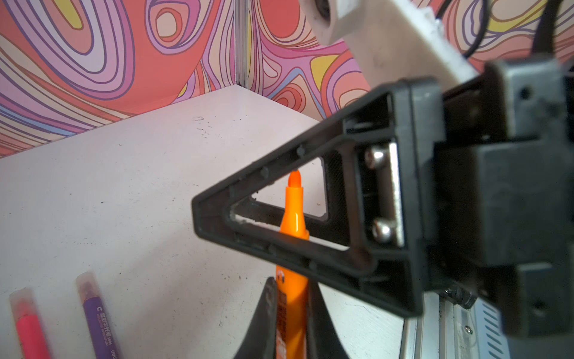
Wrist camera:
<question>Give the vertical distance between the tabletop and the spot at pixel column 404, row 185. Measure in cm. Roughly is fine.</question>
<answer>around 26 cm</answer>
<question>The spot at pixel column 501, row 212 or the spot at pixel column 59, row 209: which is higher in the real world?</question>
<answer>the spot at pixel column 501, row 212</answer>
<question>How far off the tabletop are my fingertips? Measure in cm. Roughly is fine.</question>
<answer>around 19 cm</answer>
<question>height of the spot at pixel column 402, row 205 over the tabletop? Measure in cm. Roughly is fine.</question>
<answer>around 25 cm</answer>
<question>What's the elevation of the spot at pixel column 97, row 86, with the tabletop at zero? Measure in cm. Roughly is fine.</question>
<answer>around 7 cm</answer>
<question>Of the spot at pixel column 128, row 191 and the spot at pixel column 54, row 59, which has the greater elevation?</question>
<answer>the spot at pixel column 54, row 59</answer>
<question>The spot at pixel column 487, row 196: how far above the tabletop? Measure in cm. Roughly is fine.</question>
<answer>around 26 cm</answer>
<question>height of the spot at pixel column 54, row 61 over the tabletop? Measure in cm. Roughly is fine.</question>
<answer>around 13 cm</answer>
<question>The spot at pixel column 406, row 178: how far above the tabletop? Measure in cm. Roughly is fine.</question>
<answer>around 26 cm</answer>
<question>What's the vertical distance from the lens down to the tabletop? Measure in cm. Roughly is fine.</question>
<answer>around 29 cm</answer>
